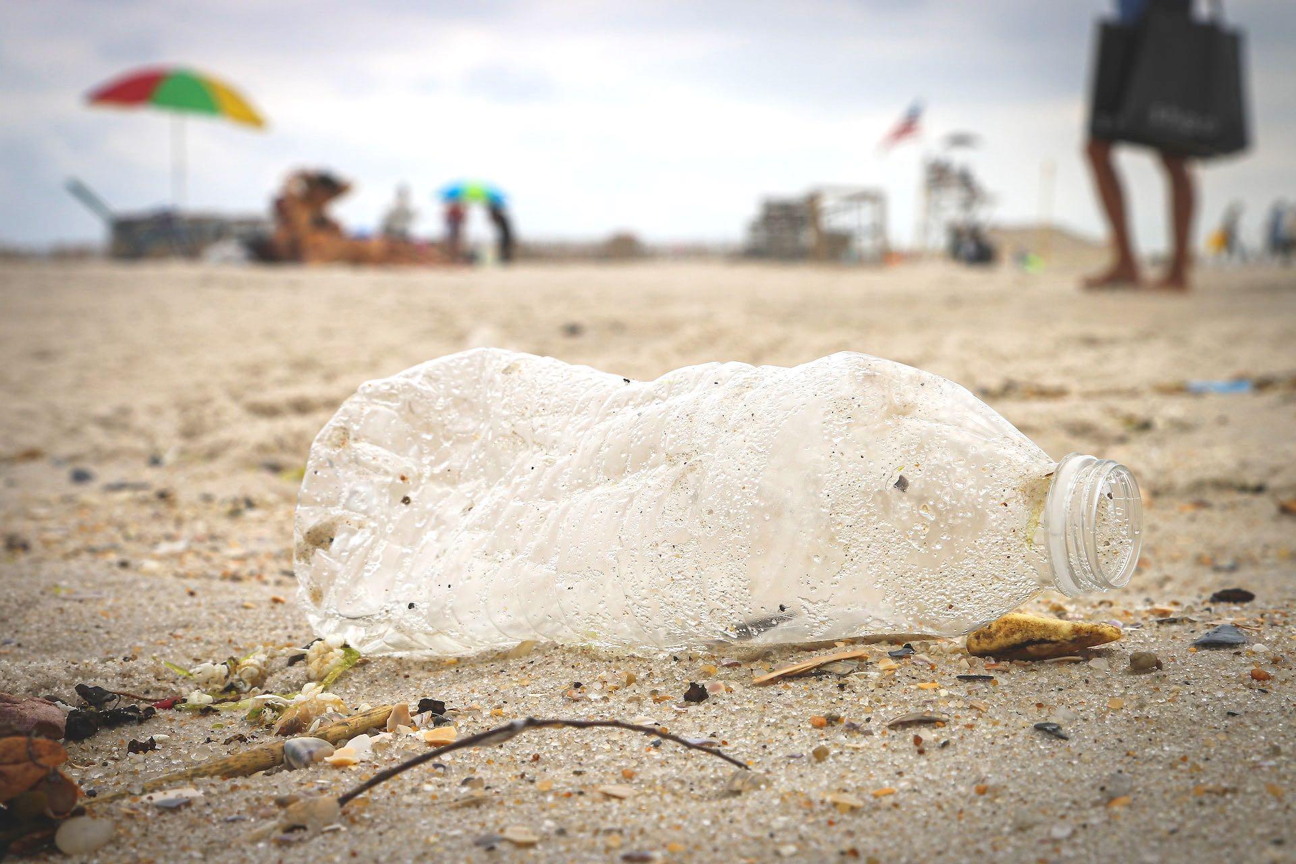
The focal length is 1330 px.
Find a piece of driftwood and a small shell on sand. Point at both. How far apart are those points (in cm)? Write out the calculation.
Piece of driftwood: at (257, 754), depth ≈ 27.0 cm
Small shell on sand: at (1037, 638), depth ≈ 30.0 cm
Offset in the image plane ≈ 16.9 cm
Depth offset = 30.0 - 27.0 = 3.0 cm
Total distance = √(offset in the image plane² + depth offset²) = √(16.9² + 3.0²) = 17.2 cm
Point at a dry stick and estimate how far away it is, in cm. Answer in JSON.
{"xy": [516, 730], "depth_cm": 24.7}
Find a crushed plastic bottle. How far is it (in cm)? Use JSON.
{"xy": [690, 511], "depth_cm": 30.4}
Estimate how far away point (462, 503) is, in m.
0.335
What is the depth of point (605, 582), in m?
0.311
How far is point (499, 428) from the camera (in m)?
0.343
